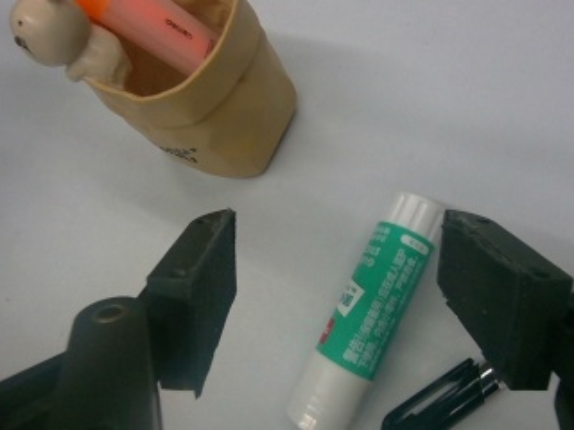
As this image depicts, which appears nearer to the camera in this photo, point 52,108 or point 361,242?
point 361,242

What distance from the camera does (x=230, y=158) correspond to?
0.598 feet

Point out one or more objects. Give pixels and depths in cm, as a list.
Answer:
- glue stick [368,321]: 14.0 cm
- tan pen holder [210,108]: 15.1 cm
- white table [504,108]: 17.2 cm
- black pen [443,404]: 13.8 cm

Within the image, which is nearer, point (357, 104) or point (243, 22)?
point (243, 22)

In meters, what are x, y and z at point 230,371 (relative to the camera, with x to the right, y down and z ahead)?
(-0.026, 0.071, 0.178)

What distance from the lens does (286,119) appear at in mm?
197

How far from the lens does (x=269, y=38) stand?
0.233 meters

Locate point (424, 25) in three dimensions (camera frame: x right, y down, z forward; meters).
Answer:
(0.072, -0.099, 0.200)

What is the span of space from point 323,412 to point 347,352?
0.022 meters

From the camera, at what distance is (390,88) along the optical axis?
195 millimetres

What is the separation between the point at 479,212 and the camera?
0.163 meters

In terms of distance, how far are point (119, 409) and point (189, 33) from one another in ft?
0.537

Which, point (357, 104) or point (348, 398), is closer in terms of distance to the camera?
point (348, 398)

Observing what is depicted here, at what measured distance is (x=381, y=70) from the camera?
20.0cm

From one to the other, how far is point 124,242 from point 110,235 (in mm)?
12

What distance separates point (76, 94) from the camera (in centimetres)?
27.8

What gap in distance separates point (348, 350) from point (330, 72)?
14.5 centimetres

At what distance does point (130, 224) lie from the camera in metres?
0.225
